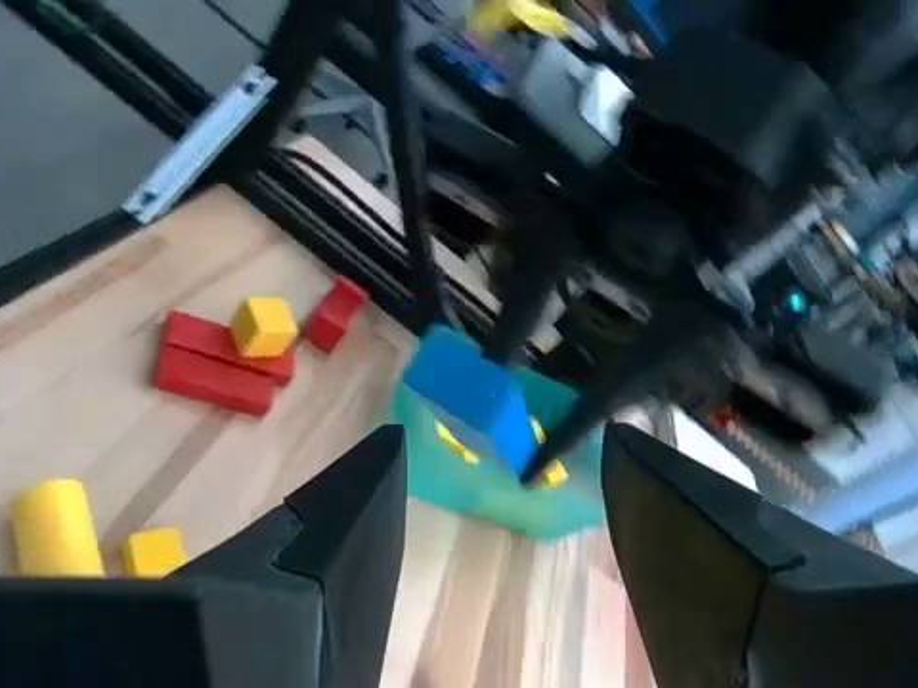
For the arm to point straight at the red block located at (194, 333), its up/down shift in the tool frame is 8cm down.
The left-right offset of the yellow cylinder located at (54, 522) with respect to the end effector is 18cm to the left.
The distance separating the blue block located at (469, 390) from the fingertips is 8cm.
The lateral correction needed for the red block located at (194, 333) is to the left.
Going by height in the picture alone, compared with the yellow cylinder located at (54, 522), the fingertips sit higher.
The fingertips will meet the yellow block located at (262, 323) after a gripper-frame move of 13cm to the left, 7cm down and 28cm forward.
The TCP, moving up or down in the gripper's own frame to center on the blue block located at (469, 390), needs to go 2cm down.
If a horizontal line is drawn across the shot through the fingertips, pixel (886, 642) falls below it.
